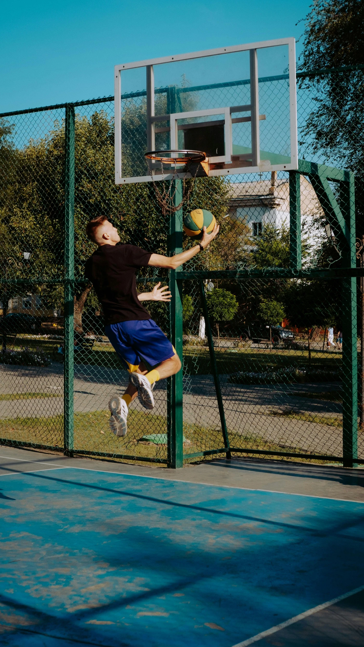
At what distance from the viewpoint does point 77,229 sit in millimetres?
12707

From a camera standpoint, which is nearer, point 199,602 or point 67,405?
point 199,602

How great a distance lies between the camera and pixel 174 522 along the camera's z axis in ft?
18.1

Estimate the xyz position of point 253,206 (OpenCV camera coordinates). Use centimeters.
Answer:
(109, -178, 976)

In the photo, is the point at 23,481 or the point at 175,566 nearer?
the point at 175,566

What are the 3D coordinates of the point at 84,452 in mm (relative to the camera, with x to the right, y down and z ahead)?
(-1284, 1705, 8455)

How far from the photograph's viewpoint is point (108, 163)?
11948 mm

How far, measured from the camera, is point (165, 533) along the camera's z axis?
5.19 m

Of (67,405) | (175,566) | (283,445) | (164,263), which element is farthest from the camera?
(283,445)

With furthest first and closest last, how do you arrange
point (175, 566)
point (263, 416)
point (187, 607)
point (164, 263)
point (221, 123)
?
1. point (263, 416)
2. point (221, 123)
3. point (164, 263)
4. point (175, 566)
5. point (187, 607)

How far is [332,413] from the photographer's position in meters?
13.9

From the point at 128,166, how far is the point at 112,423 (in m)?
3.40

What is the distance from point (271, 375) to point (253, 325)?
33.9 feet

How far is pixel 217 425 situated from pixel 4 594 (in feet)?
27.8

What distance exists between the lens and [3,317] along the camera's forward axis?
1513 cm

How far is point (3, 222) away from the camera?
14.4m

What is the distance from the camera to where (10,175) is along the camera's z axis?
13241mm

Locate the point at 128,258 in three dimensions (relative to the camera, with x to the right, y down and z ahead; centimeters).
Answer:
(-46, -57, 557)

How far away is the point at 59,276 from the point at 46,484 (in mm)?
6795

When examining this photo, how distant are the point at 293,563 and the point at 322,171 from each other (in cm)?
444

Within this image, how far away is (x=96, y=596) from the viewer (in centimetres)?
394

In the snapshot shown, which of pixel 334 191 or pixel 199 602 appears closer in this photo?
pixel 199 602

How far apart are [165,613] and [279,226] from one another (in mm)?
26312
